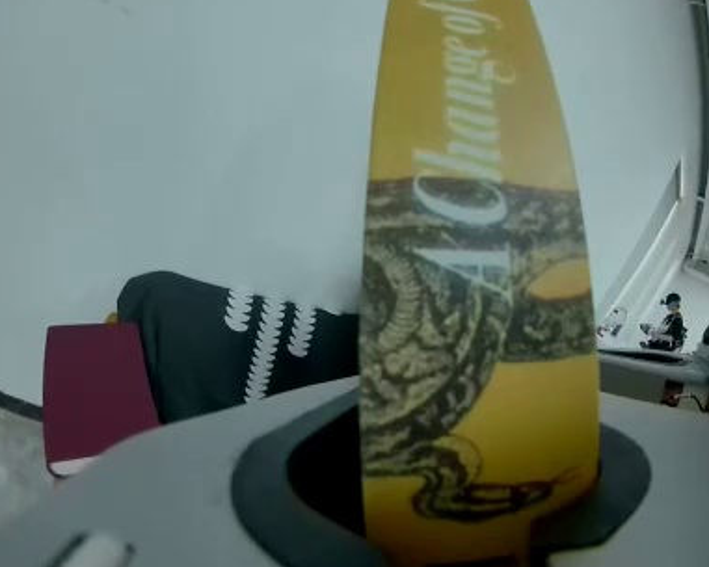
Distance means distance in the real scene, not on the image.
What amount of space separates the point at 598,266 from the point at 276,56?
1.61 m

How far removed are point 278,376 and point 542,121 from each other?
0.62m

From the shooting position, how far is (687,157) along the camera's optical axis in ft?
3.75

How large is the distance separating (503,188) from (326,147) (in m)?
0.46

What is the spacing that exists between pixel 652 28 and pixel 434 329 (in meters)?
1.47

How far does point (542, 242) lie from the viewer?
0.06 meters

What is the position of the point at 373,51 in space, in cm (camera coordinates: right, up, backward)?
(0.8, 38.4, -38.0)

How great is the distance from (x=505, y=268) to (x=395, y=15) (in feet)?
0.32

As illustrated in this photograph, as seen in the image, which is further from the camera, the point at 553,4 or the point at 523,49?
the point at 553,4

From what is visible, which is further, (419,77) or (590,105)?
(590,105)

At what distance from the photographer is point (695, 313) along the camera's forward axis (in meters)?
2.38

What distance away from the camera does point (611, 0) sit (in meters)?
0.34

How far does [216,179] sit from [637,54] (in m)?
1.35

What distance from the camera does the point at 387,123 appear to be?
0.226 feet

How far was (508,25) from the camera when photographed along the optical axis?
0.06 meters

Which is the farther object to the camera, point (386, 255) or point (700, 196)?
point (700, 196)

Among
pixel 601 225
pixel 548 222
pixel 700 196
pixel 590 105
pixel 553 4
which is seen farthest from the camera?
pixel 700 196

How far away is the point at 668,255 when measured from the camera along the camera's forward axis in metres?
2.12

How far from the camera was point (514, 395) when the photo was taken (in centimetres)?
5.8

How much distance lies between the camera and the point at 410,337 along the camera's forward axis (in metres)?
0.07

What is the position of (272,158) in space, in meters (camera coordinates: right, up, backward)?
(-0.141, 0.198, -0.444)

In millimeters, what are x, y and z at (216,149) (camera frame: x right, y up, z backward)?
(-223, 196, -409)

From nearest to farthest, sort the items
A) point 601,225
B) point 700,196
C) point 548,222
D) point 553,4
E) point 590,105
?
point 548,222 → point 553,4 → point 590,105 → point 601,225 → point 700,196
